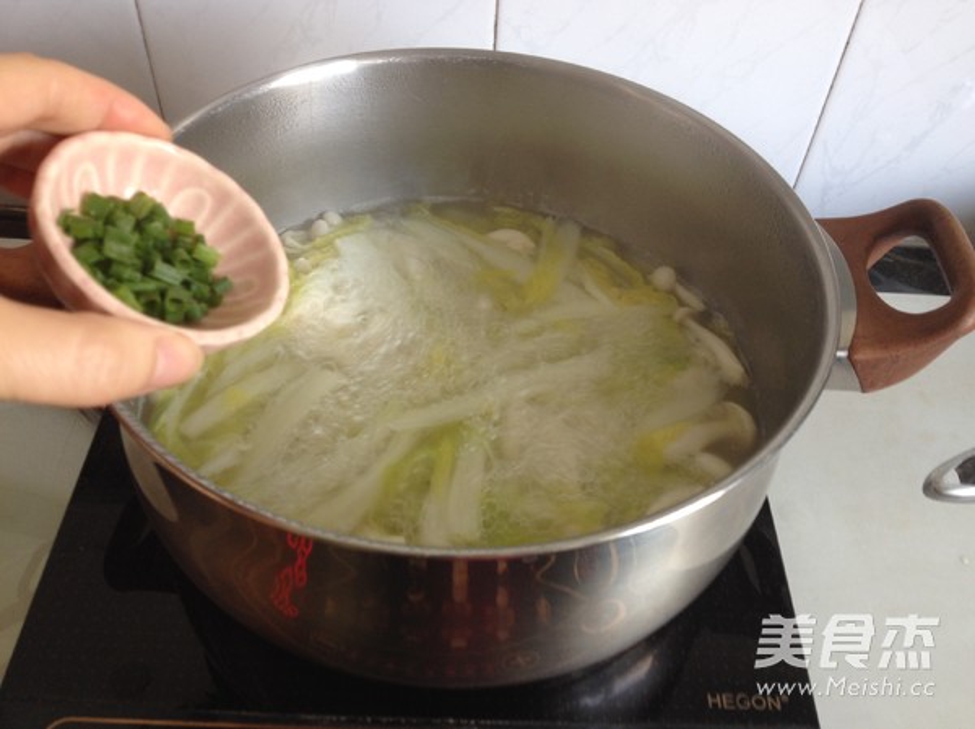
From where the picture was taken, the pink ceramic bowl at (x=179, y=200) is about 47.5 cm away.
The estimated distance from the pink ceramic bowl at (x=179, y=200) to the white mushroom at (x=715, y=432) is 22.0 cm.
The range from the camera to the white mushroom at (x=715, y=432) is 54.9 cm.
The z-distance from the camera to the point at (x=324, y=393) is 54.1 cm.
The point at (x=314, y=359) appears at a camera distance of 55.7 cm.
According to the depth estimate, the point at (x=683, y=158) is 56.4 cm from the camera.
